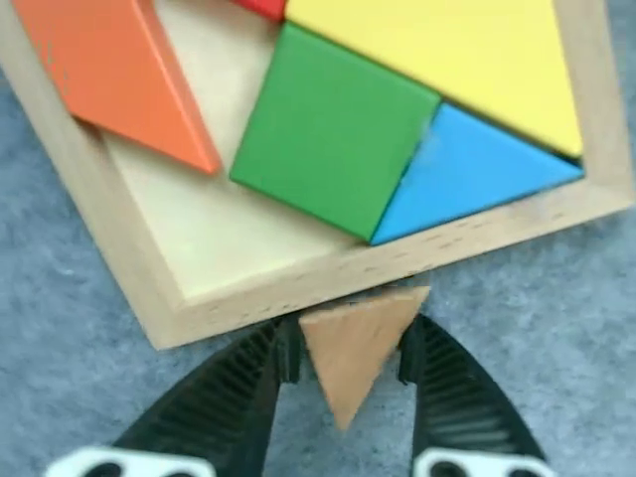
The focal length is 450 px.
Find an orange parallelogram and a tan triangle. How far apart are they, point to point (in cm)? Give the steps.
Orange parallelogram: at (119, 75), depth ≈ 9.8 cm
Tan triangle: at (359, 321), depth ≈ 11.2 cm
Offset in the image plane ≈ 7.8 cm
Depth offset = 11.2 - 9.8 = 1.4 cm
Distance = √(offset in the image plane² + depth offset²) = √(7.8² + 1.4²) = 7.9 cm
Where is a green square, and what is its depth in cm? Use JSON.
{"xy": [333, 134], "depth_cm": 9.8}
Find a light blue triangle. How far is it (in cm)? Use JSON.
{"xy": [467, 175], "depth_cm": 9.9}
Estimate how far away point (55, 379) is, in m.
0.13
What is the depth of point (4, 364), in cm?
13.4
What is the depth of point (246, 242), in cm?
11.5
